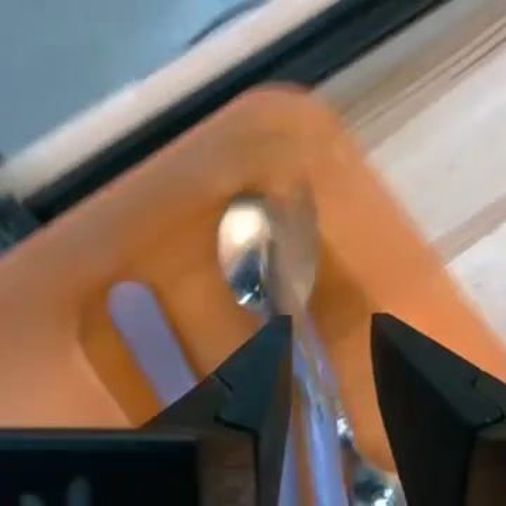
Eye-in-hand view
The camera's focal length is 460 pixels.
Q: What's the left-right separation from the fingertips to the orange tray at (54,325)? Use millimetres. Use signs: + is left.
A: 99
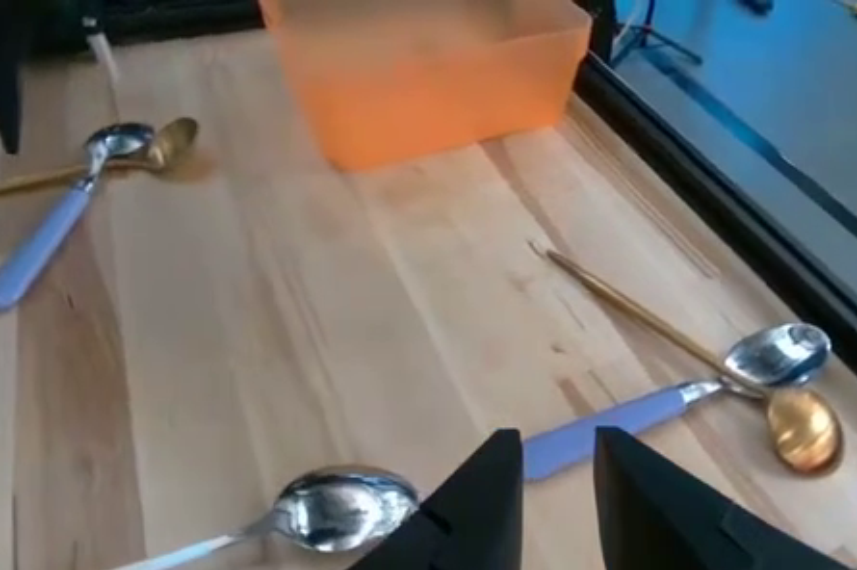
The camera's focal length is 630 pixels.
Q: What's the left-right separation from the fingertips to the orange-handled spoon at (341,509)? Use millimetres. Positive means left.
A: 72
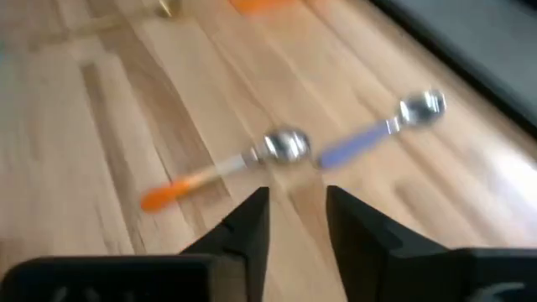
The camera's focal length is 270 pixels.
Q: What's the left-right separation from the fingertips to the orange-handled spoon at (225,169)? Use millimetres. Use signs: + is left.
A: 57
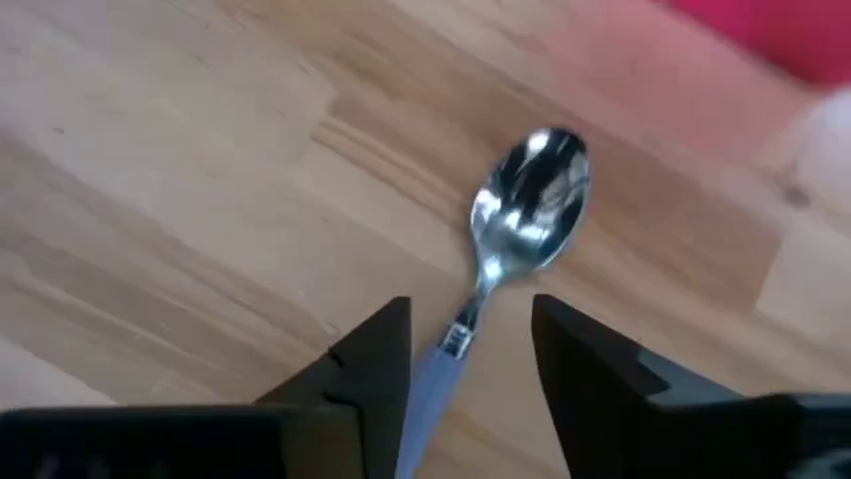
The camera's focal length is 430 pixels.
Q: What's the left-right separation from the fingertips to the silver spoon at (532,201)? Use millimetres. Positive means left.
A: -23
